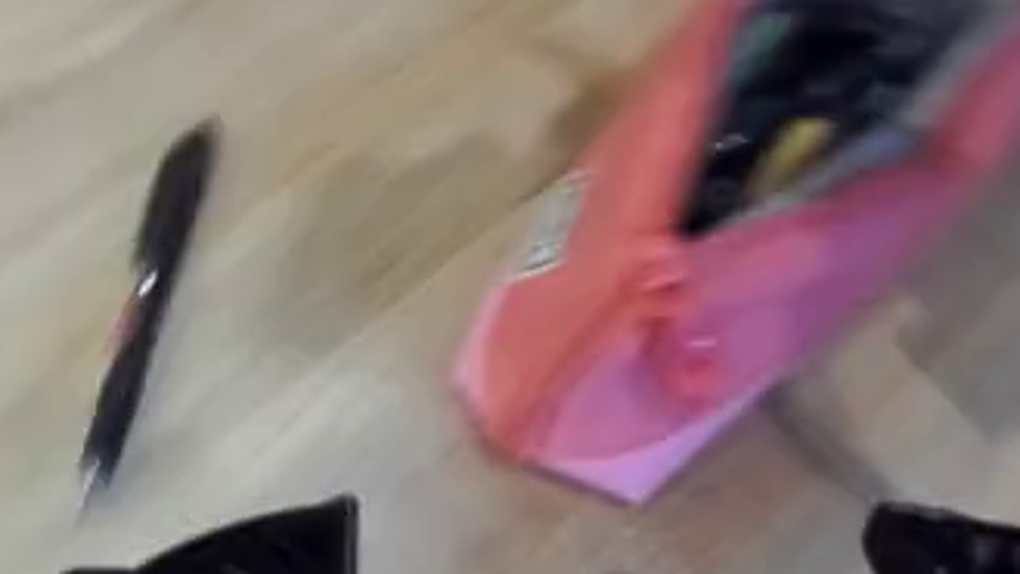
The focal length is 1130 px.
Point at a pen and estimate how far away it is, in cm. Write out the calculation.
Position in the image: (178, 190)
Opposite edges: (83, 500), (198, 126)
Size in pixels = √((198 − 83)² + (500 − 126)²) = 391 px
Real size ≈ 13.3 cm
Distance from the camera = focal length × real size ÷ size in pixels = 1130 × 13.3 ÷ 391 = 38.4 cm
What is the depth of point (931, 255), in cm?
41.1
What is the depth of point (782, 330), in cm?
33.4
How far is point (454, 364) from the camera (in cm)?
37.7
